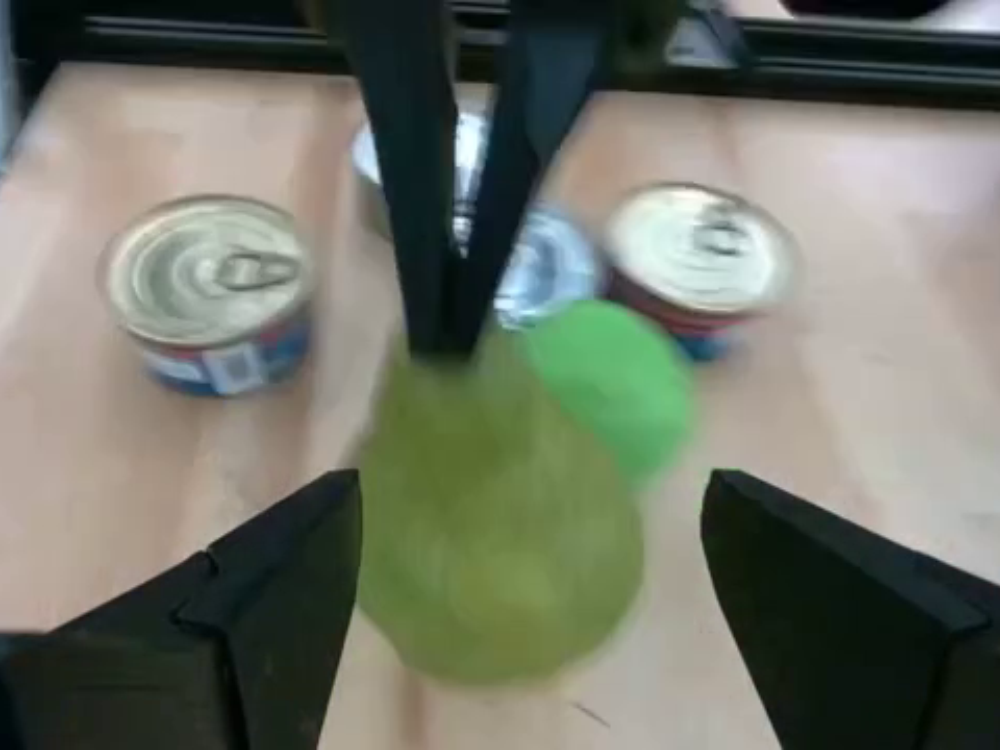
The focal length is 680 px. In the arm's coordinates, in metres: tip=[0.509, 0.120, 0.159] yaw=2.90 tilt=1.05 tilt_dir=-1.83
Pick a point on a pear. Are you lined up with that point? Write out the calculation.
Pear: at (498, 511)
Spot straight below the gripper: (508, 585)
Error right in the image: about -0.002 m
Error up in the image: about 0.012 m
Image right, in the arm's axes = (cos(yaw), sin(yaw)) = (cos(2.90), sin(2.90)) = (-0.971, 0.239)
Image up, in the arm's axes = (-sin(yaw), cos(yaw)) = (-0.239, -0.971)
Move = error right * image right + error up * image up = -0.002 * (-0.971, 0.239) + 0.012 * (-0.239, -0.971) = (-0.001, -0.012) m
New position = tip + move = (0.509, 0.120) + (-0.001, -0.012) = (0.508, 0.108) m
Distance to move = sqrt((-0.001)^2 + (-0.012)^2) = 0.012 m
Lined up (within 0.02 m)? 0.012 < 0.02, so yes
